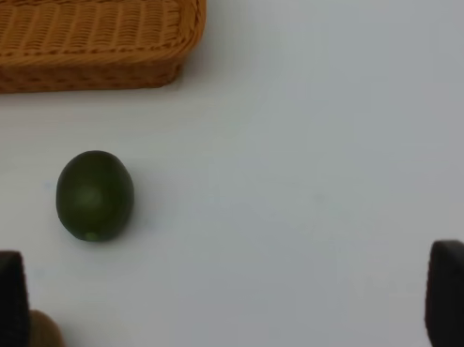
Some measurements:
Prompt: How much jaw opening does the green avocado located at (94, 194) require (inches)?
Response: Just about 2.2 inches.

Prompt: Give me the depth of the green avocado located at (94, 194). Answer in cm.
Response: 40.9 centimetres.

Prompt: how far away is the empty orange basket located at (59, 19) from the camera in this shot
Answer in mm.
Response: About 642 millimetres.

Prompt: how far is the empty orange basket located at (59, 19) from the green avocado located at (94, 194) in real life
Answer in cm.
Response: approx 30.3 centimetres

